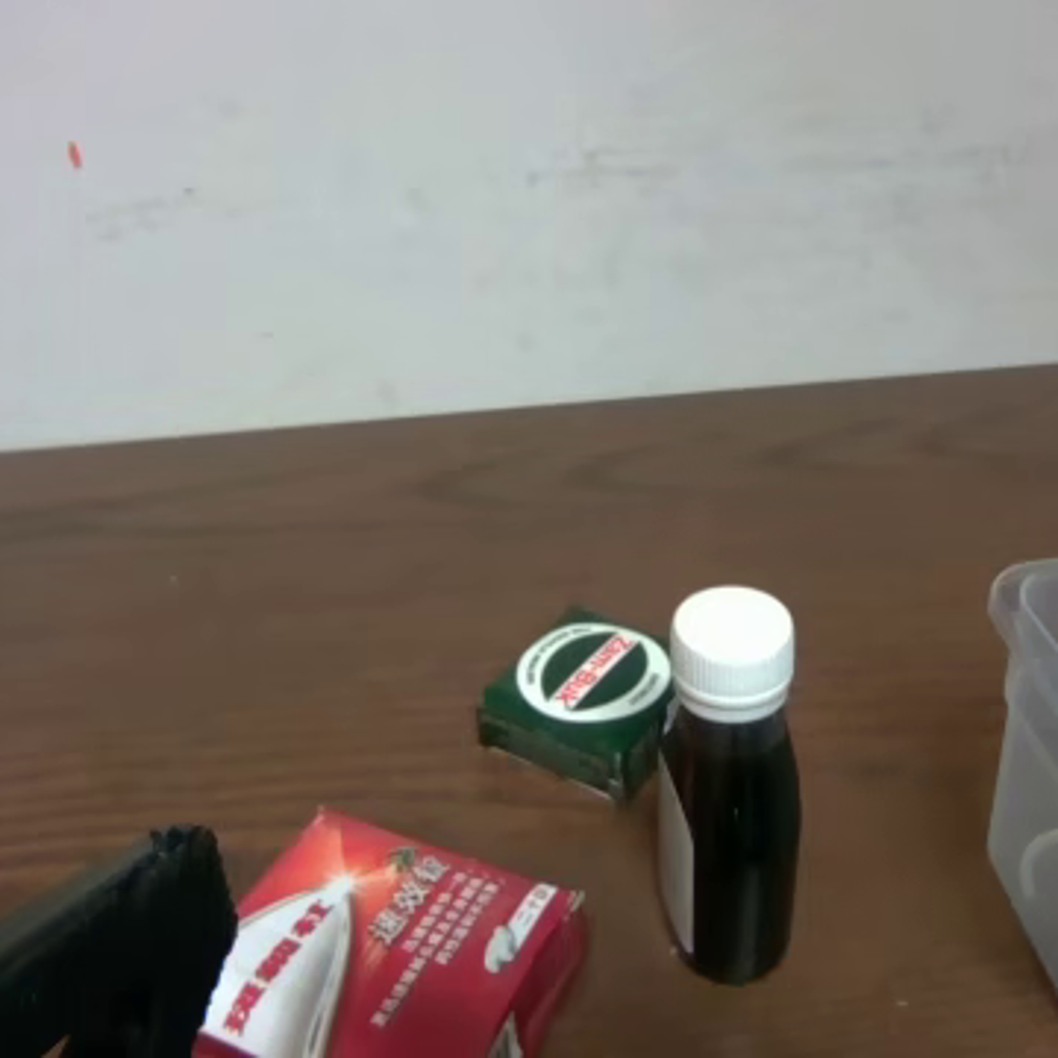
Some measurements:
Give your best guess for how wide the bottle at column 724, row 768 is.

Just about 3.6 centimeters.

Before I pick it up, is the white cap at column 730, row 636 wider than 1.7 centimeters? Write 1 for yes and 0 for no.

1

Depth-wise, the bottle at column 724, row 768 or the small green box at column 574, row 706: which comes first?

Should be the bottle.

